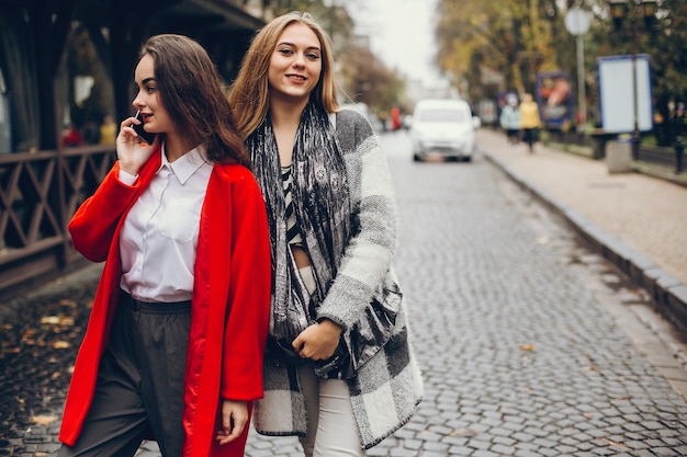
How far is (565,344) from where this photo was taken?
558 cm

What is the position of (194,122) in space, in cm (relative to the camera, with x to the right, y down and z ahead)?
(-40, -29, 220)

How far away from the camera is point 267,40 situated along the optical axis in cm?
239

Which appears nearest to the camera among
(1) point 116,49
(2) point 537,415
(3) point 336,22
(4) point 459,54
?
(2) point 537,415

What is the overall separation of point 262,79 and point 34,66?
7.11 meters

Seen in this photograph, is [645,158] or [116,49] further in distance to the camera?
[645,158]

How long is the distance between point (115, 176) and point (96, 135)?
9.33m

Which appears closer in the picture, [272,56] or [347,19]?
[272,56]

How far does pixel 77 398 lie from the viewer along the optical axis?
2.13 meters

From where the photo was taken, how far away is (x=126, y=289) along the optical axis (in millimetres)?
2287

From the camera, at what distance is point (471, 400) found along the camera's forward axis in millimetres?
4512

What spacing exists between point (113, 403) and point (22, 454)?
2001 millimetres

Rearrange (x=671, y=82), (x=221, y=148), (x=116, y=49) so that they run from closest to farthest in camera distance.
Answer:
(x=221, y=148) < (x=116, y=49) < (x=671, y=82)

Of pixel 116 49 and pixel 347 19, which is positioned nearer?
pixel 116 49

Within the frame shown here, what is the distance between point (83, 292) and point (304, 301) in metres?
5.82

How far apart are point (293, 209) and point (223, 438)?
65 centimetres

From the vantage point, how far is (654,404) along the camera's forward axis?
4398 millimetres

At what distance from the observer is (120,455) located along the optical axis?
7.04ft

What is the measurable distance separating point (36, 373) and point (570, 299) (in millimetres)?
4278

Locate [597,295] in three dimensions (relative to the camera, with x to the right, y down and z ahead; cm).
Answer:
(221, 58, 711)

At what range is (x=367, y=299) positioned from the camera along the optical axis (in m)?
2.24

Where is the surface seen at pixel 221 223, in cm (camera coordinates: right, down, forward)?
(-32, -1, 215)

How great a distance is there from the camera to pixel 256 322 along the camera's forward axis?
216 cm
